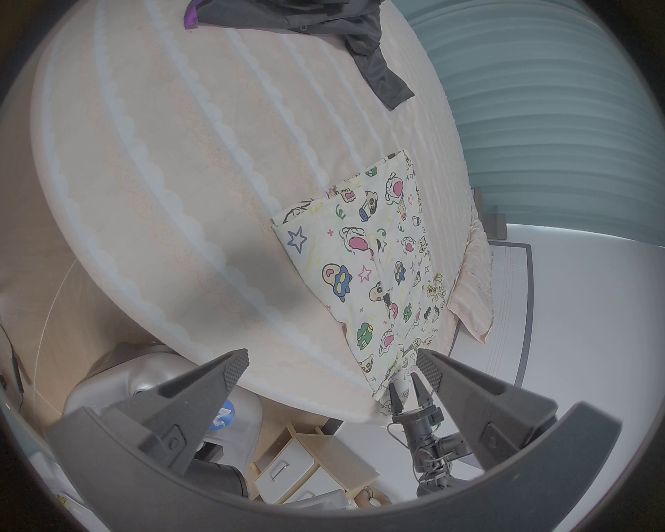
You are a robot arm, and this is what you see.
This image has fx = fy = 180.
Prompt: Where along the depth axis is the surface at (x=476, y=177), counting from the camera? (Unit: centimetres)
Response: 116.0 centimetres.

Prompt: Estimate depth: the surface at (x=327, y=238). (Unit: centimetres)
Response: 21.3 centimetres.

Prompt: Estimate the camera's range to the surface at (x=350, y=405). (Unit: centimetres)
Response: 30.9 centimetres.

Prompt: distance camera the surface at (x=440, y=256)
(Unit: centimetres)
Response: 53.8 centimetres.

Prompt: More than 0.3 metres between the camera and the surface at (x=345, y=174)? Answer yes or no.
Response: No.

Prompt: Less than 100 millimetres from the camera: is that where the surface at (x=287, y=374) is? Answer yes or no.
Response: No.

